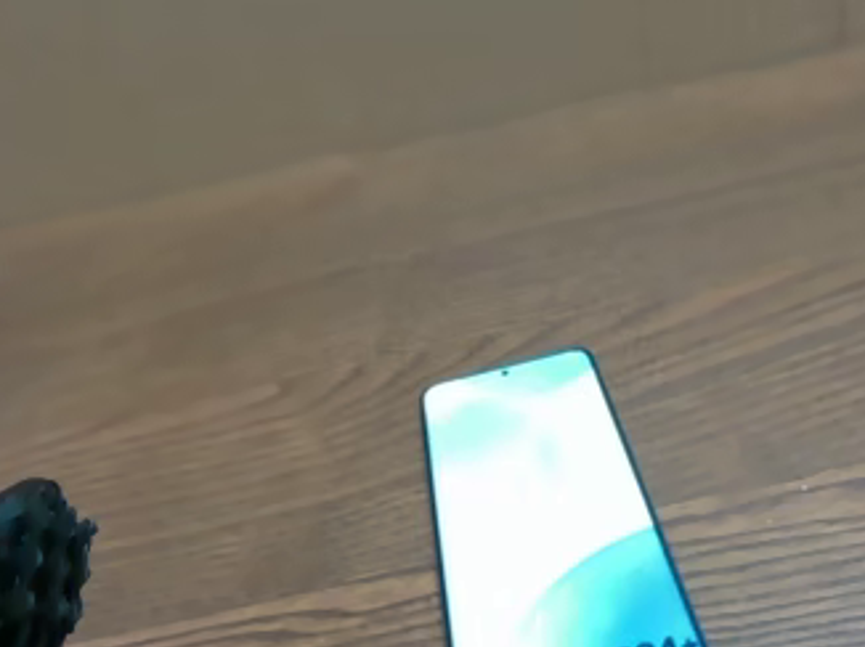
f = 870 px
<question>how far forward must the claw go to be level with the phone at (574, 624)
Give it in cm.</question>
<answer>10.9 cm</answer>
<question>How far up or down in the gripper frame must the TCP shift to be aligned with the phone (cm)?</question>
<answer>15.2 cm down</answer>
<question>does the tool need to go right to center on the phone
Return a boolean.</question>
<answer>true</answer>
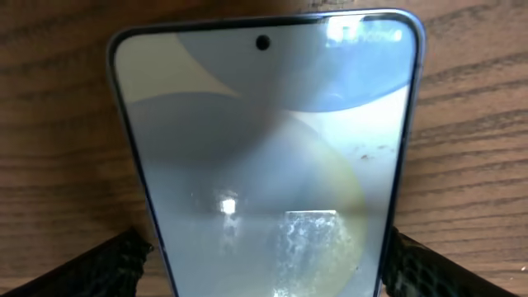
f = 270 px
<question>How far up or down in the gripper frame must the TCP shift to be aligned with the phone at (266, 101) (cm)?</question>
<answer>5.2 cm up</answer>
